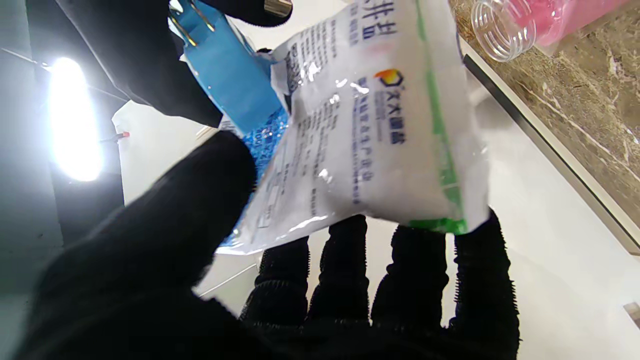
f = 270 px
Is it more than 0.2 m from the camera to point <247, 95>?
1) No
2) Yes
Answer:
1) No
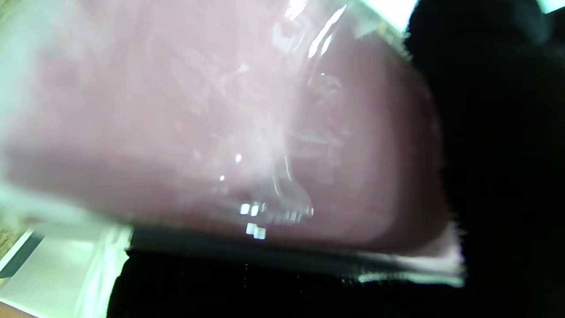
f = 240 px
Is it more than 0.2 m from the camera to point <15, 262>?
1) No
2) Yes
Answer:
2) Yes
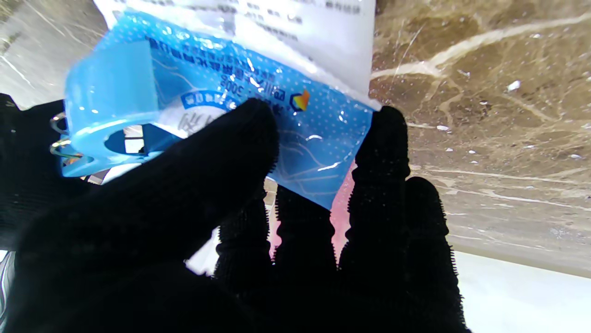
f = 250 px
Is it more than 0.049 m from the camera to point <434, 37>?
1) No
2) Yes
Answer:
2) Yes
